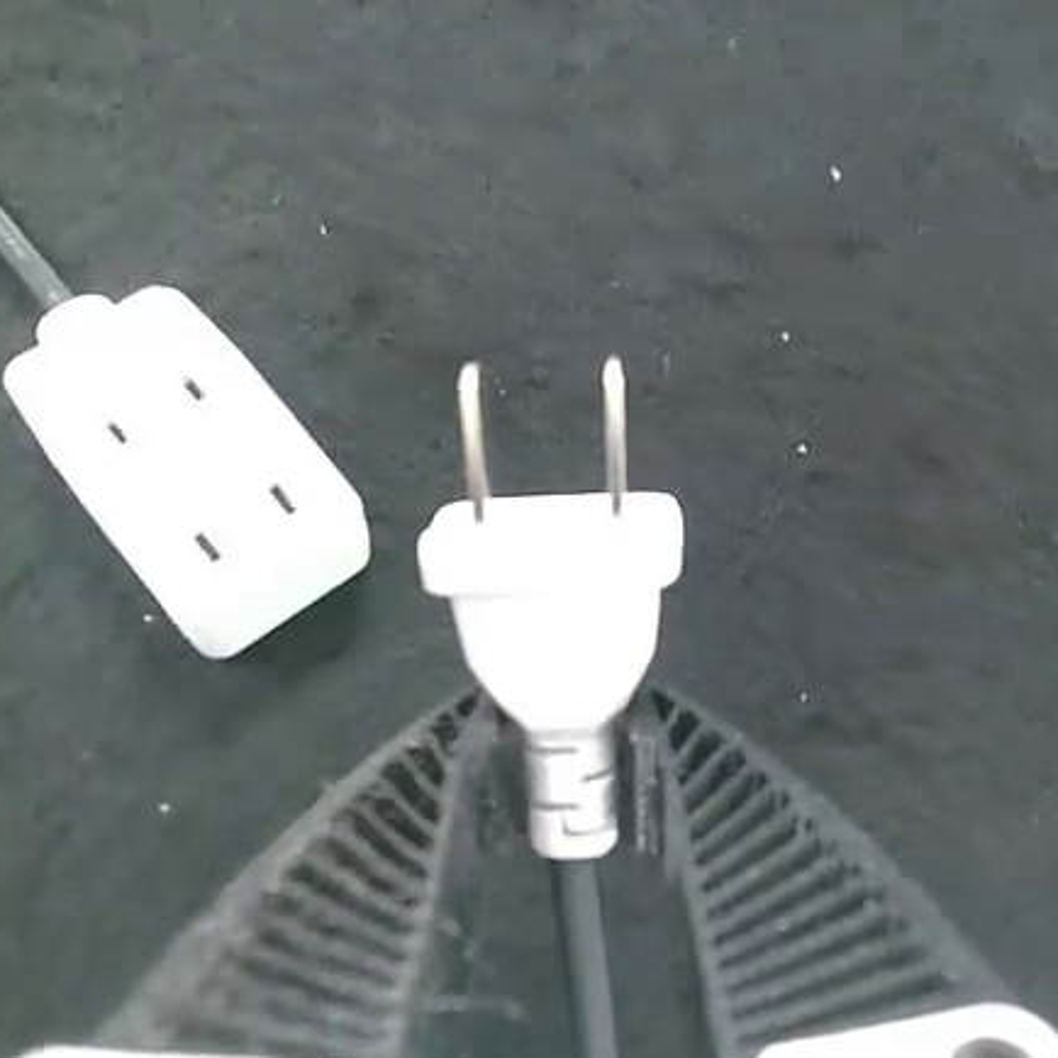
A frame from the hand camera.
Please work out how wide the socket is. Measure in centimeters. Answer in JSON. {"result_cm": 3.0}
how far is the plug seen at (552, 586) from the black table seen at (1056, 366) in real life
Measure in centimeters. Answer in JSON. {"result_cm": 15.1}
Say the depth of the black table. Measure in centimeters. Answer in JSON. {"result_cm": 22.2}
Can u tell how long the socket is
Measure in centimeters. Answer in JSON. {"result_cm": 5.6}
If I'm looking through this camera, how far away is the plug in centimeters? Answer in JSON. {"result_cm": 10.9}
